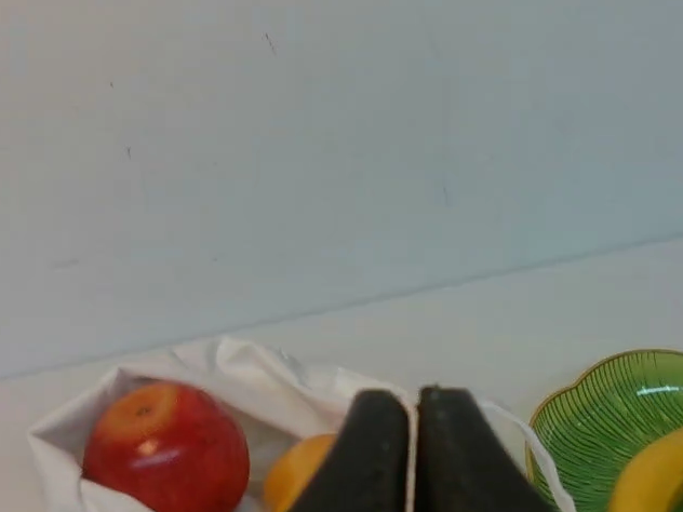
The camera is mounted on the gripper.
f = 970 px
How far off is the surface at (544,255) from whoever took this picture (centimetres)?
84.1
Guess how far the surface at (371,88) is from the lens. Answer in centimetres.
69.8
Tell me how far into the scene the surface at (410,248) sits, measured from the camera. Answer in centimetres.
79.2
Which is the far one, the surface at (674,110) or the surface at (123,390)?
surface at (674,110)
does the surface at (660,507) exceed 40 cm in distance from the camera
Yes
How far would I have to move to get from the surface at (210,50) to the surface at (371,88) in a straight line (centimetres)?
12.0
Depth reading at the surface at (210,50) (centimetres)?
64.8
